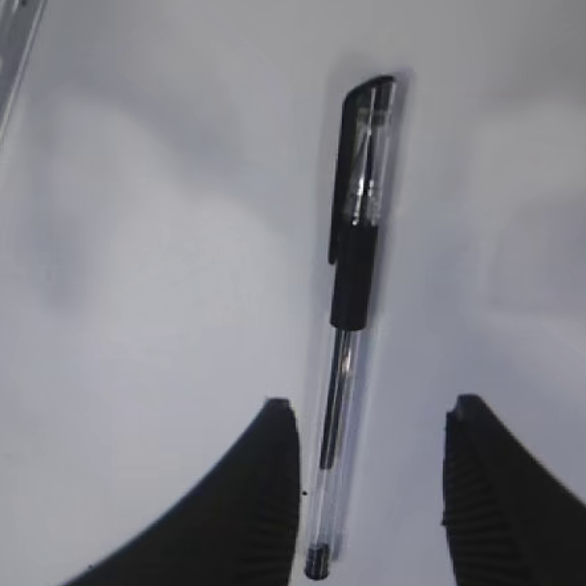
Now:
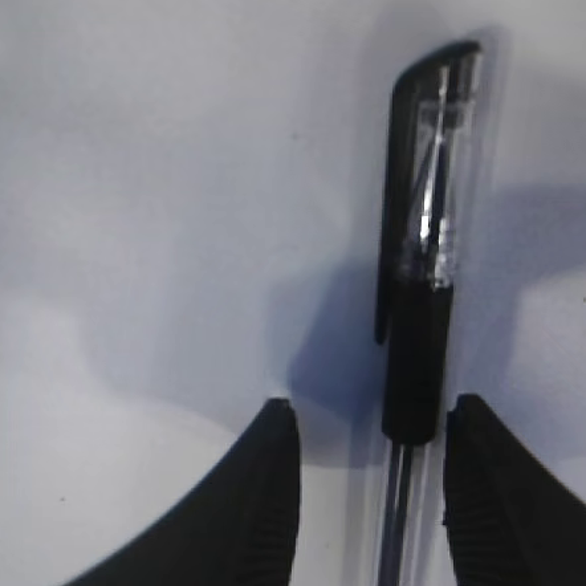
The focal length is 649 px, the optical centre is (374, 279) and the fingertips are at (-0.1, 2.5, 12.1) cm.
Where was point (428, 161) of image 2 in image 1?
[363, 145]
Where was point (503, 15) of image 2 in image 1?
[412, 63]
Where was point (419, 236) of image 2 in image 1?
[357, 191]
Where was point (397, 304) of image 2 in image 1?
[342, 237]
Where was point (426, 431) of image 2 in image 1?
[359, 322]
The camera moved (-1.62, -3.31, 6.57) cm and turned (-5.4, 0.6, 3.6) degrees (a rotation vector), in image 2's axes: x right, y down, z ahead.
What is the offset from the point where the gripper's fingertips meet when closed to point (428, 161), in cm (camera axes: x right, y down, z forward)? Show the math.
Same point in image 1: (363, 145)
Lens distortion: small
Without the rotation = (363, 145) rotated by (5.4, -0.6, -3.6) degrees = (345, 81)
Parallax in x = 345 - 428 = -83 px
Pixels from centre = 345 - 374 = -29 px
Depth = (focal length * move right - pixels from centre * move ahead) / parallax = (649 * (-1.62) - (-29) * 6.57) / (-83) = (-1051.38 - (-190.53)) / (-83) = -860.85 / (-83) = 10.4 cm
Right of the camera = (x - centre x) * depth / focal length = (428 - 374) * 10.4 / 649 = 0.9 cm
Down from the camera = (y - centre y) * depth / focal length = (161 - 279) * 10.4 / 649 = -1.9 cm
Offset = (right, down, depth) - fingertips = (0.9, -1.9, 10.4) - (-0.1, 2.5, 12.1) = (1.0, -4.4, -1.7) cm
Between the fingers? no
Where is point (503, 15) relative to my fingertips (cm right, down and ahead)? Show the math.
Same point in image 1: (412, 63)
Lens distortion: small
Without the rotation = (412, 63) rotated by (5.4, -0.6, -3.6) degrees = (390, -9)
Parallax in x = 390 - 503 = -113 px
Pixels from centre = 390 - 374 = 16 px
Depth = (focal length * move right - pixels from centre * move ahead) / parallax = (649 * (-1.62) - 16 * 6.57) / (-113) = (-1051.38 - 105.12) / (-113) = -1156.5 / (-113) = 10.2 cm
Right of the camera = (x - centre x) * depth / focal length = (503 - 374) * 10.2 / 649 = 2.0 cm
Down from the camera = (y - centre y) * depth / focal length = (15 - 279) * 10.2 / 649 = -4.1 cm
Offset = (right, down, depth) - fingertips = (2.0, -4.1, 10.2) - (-0.1, 2.5, 12.1) = (2.1, -6.6, -1.9) cm
Between the fingers? no
